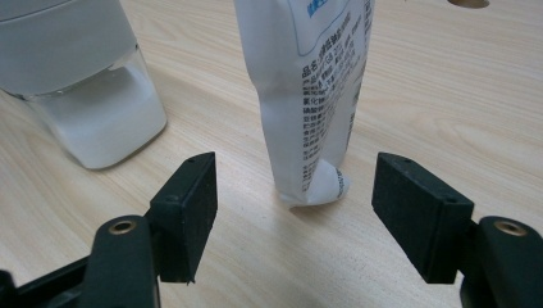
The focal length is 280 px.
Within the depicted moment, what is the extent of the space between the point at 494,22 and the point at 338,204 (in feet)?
1.052

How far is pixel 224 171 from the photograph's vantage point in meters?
0.189

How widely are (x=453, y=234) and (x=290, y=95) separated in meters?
0.055

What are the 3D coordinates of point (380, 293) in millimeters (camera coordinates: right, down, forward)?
(55, 69, 138)

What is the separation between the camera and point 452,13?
337 millimetres

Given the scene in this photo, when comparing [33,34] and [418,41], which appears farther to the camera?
[418,41]

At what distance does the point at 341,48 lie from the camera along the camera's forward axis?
0.086 m

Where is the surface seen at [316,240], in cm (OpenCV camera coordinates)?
(2.6, 4.9, 15.6)

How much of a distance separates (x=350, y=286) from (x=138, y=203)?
0.437 feet

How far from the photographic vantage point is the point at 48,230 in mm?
165

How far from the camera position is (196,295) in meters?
0.140

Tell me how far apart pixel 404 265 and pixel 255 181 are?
3.84 inches

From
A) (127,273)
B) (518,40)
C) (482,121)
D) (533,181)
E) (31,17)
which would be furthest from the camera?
(518,40)

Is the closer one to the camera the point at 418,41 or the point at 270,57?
the point at 270,57

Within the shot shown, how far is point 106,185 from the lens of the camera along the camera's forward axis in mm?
185

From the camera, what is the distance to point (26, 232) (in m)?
0.165

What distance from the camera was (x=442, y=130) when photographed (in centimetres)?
20.9

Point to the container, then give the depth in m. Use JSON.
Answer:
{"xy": [82, 77], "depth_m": 0.145}

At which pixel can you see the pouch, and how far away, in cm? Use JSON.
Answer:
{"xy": [314, 96], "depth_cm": 8.2}
